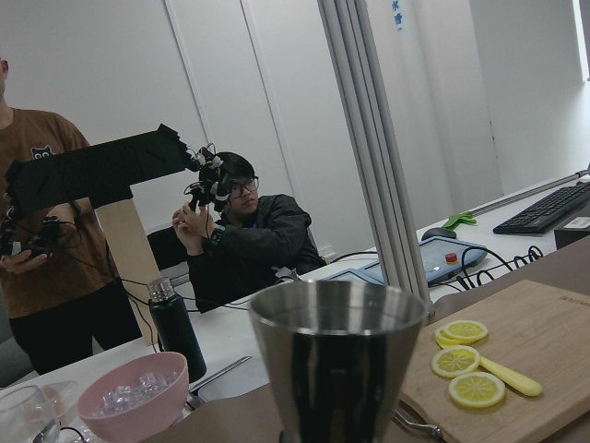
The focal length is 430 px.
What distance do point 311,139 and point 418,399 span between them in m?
2.411

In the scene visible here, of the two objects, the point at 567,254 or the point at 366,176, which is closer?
the point at 366,176

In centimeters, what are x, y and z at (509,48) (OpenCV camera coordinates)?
(119.8, -98.3, 239.5)

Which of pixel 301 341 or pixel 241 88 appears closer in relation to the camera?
pixel 301 341

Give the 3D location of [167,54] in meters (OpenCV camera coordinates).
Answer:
(-0.734, -0.967, 2.452)

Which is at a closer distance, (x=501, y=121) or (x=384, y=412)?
(x=384, y=412)

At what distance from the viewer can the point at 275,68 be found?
2.665m

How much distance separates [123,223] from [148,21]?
1.752m

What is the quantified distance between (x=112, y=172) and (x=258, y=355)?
1.942 ft

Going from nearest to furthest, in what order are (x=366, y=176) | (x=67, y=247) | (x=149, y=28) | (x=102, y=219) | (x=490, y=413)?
(x=490, y=413), (x=366, y=176), (x=102, y=219), (x=67, y=247), (x=149, y=28)

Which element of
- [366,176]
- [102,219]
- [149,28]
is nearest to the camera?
[366,176]

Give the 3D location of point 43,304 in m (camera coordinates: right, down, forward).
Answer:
(-0.829, 0.264, 1.408)

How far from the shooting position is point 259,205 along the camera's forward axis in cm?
171.2

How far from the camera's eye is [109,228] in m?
1.108

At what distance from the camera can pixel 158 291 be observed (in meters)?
0.890

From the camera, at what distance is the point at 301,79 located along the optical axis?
2730 millimetres

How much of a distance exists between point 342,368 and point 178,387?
0.675 m

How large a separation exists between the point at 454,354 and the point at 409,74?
259.4 cm

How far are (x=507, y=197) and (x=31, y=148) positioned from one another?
1.669 metres

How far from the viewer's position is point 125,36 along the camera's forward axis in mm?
2362

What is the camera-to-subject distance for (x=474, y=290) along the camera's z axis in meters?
0.750

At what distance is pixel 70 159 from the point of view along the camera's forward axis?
1060 mm

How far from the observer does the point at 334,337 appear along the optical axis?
144 mm
